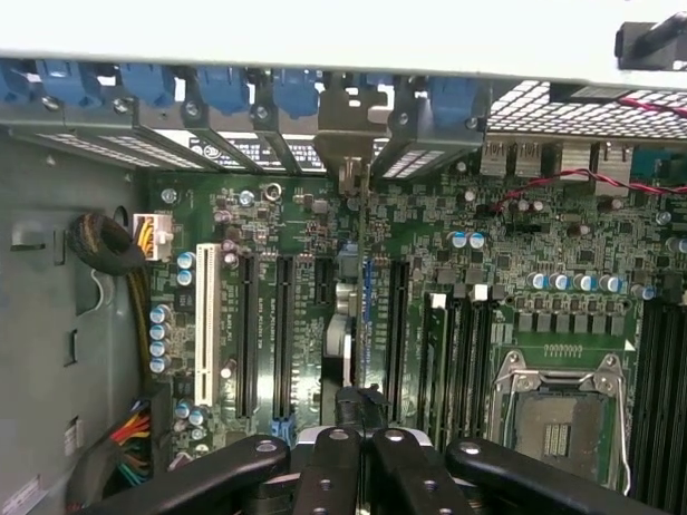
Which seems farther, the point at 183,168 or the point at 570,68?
the point at 183,168

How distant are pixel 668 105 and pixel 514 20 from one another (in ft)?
0.24

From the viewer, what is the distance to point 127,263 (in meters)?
0.19

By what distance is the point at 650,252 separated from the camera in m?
0.24

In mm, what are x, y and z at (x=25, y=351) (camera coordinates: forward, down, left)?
(153, 34, 114)

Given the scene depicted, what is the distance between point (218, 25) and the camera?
0.09 meters

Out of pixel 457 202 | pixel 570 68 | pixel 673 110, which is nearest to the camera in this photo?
pixel 570 68

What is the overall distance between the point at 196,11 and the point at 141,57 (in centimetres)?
1.4

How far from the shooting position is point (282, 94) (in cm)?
11.6

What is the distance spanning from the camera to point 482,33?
0.286ft

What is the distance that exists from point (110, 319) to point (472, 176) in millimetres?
199

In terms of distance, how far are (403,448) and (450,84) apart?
0.09 m

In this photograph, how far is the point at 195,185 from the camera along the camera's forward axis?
0.24 metres

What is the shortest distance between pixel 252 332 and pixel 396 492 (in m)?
0.17

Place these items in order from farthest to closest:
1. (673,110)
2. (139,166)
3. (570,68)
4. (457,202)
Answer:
(457,202) → (139,166) → (673,110) → (570,68)

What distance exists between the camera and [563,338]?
0.25 metres

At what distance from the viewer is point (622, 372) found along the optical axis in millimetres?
249

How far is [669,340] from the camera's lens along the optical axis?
243 mm

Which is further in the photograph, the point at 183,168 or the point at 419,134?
the point at 183,168

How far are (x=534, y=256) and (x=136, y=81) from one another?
0.689 feet

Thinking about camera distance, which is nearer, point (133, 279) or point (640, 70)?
point (640, 70)

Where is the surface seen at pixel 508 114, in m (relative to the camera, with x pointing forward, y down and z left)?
(0.174, -0.056, -0.065)

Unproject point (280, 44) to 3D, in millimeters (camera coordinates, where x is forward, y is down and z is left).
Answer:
(86, -42, 12)
